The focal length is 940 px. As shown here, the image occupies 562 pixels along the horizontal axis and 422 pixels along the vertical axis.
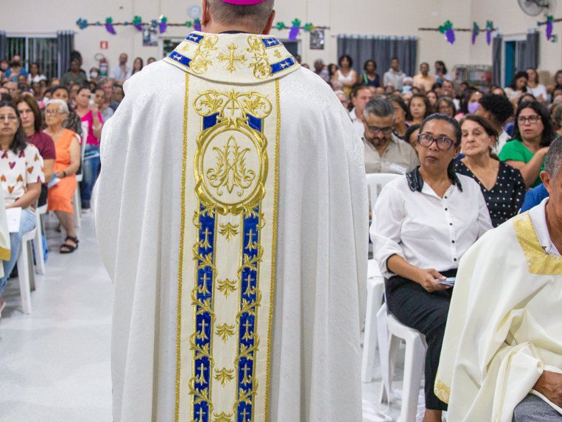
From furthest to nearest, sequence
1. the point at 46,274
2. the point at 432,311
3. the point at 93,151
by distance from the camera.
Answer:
the point at 93,151 > the point at 46,274 > the point at 432,311

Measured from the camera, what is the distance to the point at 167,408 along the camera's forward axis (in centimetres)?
205

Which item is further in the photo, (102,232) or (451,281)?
(451,281)

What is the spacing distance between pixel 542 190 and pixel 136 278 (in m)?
1.94

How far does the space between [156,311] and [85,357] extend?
2.57 m

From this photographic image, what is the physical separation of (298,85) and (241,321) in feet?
1.74

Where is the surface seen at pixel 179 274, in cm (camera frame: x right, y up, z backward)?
(-22, -14, -203)

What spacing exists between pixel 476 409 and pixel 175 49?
1.24 meters

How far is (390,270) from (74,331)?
82.3 inches

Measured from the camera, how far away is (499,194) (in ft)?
12.8

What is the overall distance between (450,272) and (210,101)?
5.72 ft

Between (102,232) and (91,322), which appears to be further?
(91,322)

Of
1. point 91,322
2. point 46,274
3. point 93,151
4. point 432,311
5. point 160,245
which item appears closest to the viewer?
point 160,245

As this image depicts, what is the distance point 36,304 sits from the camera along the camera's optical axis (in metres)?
5.46

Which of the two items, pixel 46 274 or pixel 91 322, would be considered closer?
pixel 91 322

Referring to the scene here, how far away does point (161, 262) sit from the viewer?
204 cm

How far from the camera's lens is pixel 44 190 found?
6334 millimetres

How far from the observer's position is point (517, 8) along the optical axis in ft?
51.2

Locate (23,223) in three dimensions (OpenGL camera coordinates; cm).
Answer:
(-148, -7, -534)

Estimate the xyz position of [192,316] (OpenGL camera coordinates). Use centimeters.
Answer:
(-19, -23, -203)

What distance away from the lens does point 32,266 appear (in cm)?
608

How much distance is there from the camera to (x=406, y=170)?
5399mm

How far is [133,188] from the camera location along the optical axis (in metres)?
2.03
